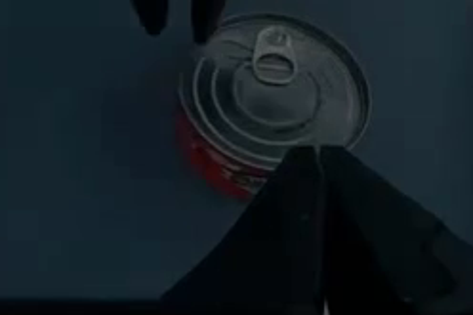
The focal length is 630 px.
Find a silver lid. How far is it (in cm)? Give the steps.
Position in the image: (275, 94)
Endpoints: (198, 49), (357, 140)
Span in pixels = sqrt((357 - 198)**2 + (140 - 49)**2) = 183 px
True span ~ 8.1 cm
Distance = focal length * true span / span in pixels = 630 * 8.1 / 183 = 27.9 cm
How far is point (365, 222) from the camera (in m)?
0.076
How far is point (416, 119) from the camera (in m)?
0.318
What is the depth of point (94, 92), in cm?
29.3
